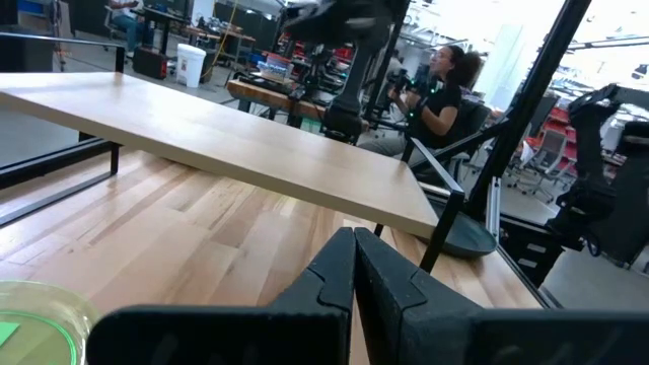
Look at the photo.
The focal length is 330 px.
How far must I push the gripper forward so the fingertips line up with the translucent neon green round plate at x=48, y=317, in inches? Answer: It's 4.2 in.
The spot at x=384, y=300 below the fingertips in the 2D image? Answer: Yes.
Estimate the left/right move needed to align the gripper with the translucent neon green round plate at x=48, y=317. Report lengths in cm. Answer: Maybe 23.0 cm left.
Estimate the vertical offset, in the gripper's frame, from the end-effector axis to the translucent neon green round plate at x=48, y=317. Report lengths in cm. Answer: Shift 13.0 cm down.
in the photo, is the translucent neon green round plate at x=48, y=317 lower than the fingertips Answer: Yes.
